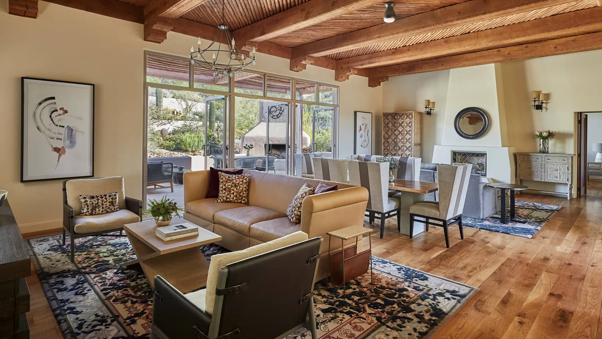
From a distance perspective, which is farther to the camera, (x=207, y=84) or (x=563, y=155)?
(x=563, y=155)

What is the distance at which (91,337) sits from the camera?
221cm

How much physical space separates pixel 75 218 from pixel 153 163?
1.97 metres

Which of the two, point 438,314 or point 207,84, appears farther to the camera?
point 207,84

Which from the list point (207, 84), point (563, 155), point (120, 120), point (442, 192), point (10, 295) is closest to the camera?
point (10, 295)

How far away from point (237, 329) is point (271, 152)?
231 inches

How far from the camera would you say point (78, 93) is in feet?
15.4

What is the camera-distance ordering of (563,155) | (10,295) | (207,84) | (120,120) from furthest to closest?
(563,155)
(207,84)
(120,120)
(10,295)

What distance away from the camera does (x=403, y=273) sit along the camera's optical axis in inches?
133

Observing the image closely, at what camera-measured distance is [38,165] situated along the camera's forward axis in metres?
4.48

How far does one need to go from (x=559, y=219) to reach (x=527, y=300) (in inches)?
147

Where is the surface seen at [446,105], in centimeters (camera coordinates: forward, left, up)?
(864, -364, 160)

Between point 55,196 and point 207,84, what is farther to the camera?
point 207,84

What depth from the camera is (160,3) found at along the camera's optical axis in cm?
460

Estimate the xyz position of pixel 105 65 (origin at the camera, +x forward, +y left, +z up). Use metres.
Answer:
(4.92, 2.76, 1.47)

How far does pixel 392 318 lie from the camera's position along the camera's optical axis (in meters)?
2.54

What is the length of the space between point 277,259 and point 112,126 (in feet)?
14.7

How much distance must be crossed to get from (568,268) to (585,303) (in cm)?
84

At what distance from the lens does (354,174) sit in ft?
15.8

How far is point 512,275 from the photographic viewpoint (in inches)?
132

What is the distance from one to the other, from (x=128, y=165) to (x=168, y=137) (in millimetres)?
782

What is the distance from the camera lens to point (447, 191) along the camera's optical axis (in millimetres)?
4160

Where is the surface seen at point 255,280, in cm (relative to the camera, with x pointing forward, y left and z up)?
(150, 20, -48)
